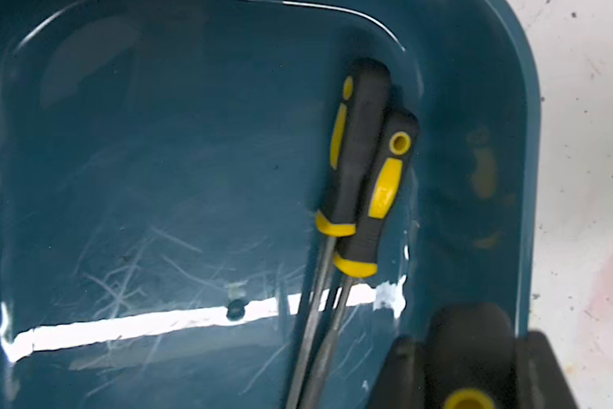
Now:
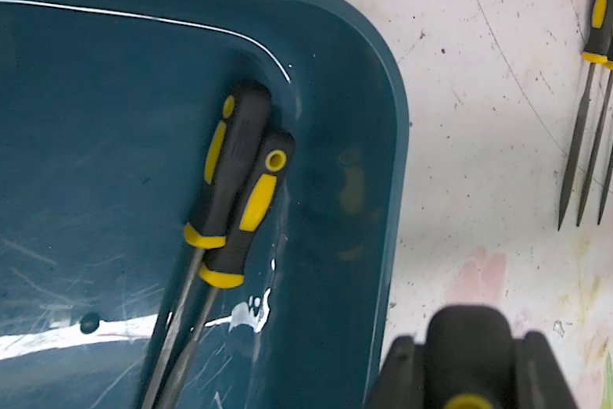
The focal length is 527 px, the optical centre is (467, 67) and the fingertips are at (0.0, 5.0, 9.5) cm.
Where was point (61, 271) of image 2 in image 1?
[206, 258]
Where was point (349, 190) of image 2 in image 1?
[481, 173]
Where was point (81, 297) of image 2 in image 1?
[227, 283]
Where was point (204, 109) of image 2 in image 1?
[325, 92]
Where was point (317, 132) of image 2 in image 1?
[441, 111]
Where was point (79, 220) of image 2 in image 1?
[218, 209]
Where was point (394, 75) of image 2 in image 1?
[521, 44]
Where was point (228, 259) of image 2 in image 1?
[360, 247]
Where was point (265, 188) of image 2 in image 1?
[391, 173]
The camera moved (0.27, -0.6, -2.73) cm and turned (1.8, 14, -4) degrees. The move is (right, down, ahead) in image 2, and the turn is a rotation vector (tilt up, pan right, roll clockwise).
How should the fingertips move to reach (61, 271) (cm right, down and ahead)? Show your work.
In image 1: (206, 258)
Lens distortion: small
With the camera's turn undone = (206, 258) rotated by (-1.8, -14, 4) degrees = (-3, 286)
Parallax in x = -3 - 61 = -64 px
Pixels from centre = -3 - 467 = -470 px
Depth = (focal length * move right - pixels from centre * move ahead) / parallax = (527 * 0.27 - (-470) * (-2.73)) / (-64) = (142.29 - 1283.1) / (-64) = -1140.81 / (-64) = 17.8 cm
Right of the camera ~ -13.7 cm
Down from the camera ~ 6.5 cm
Offset = (right, down, depth) - fingertips = (-13.7, 6.5, 17.8) - (0.0, 5.0, 9.5) = (-13.7, 1.5, 8.3) cm
Between the fingers? no
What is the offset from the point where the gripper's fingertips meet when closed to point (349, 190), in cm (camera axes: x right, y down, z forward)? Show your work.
In image 1: (481, 173)
Lens distortion: small
With the camera's turn undone = (481, 173) rotated by (-1.8, -14, 4) degrees = (342, 190)
Parallax in x = 342 - 349 = -7 px, too small to triangulate
Depth by eye ~ 21.3 cm
Right of the camera ~ -4.7 cm
Down from the camera ~ 4.6 cm
Offset = (right, down, depth) - fingertips = (-4.7, 4.6, 21.3) - (0.0, 5.0, 9.5) = (-4.7, -0.4, 11.8) cm
Between the fingers? no
